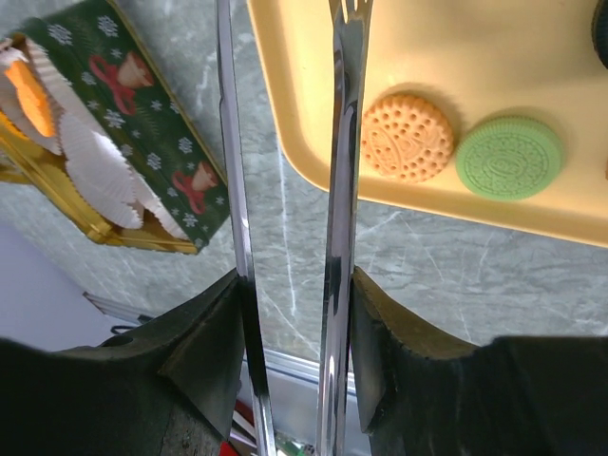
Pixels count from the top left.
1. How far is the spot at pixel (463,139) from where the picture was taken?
~17.8 cm.
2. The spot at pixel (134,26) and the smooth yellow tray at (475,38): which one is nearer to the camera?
The smooth yellow tray at (475,38).
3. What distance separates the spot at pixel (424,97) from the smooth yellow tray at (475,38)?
~3.3 cm.
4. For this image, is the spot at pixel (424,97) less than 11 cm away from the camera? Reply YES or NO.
NO.
